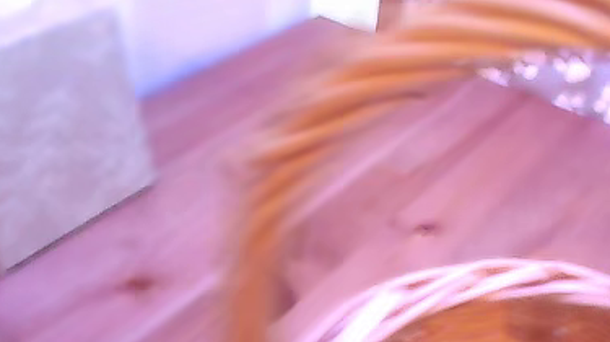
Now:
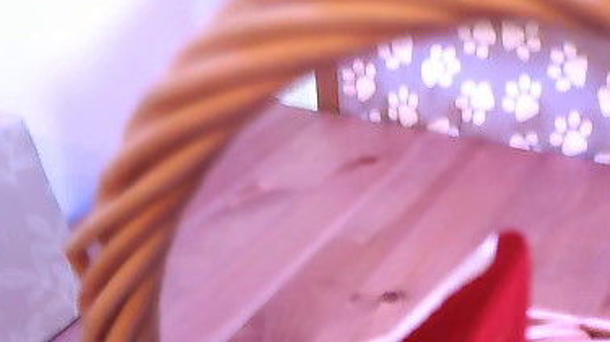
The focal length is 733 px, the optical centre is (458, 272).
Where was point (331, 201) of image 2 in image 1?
[378, 128]
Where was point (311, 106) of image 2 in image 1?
[368, 27]
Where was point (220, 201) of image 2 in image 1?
[273, 110]
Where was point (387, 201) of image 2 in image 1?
[432, 138]
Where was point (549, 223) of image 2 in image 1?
[581, 186]
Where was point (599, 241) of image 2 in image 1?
out of view
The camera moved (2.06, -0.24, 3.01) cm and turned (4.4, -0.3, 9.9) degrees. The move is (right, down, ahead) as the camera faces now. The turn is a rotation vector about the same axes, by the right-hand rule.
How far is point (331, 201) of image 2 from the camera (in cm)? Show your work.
Match in image 1: (378, 128)
Lens distortion: small
With the camera's turn undone = (378, 128) rotated by (-4.4, 0.3, -9.9) degrees = (364, 201)
Parallax in x = 364 - 331 = 33 px
Pixels from centre = 364 - 458 = -94 px
Depth = (focal length × move right - pixels from centre × move ahead) / parallax = (733 × 2.06 - (-94) × 3.01) / 33 = (1509.98 - (-282.94)) / 33 = 1792.92 / 33 = 54.3 cm
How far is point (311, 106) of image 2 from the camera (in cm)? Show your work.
Match in image 1: (368, 27)
Lens distortion: small
With the camera's turn undone = (368, 27) rotated by (-4.4, 0.3, -9.9) degrees = (339, 106)
Parallax in x = 339 - 311 = 28 px
Pixels from centre = 339 - 458 = -119 px
Depth = (focal length × move right - pixels from centre × move ahead) / parallax = (733 × 2.06 - (-119) × 3.01) / 28 = (1509.98 - (-358.19)) / 28 = 1868.17 / 28 = 66.7 cm
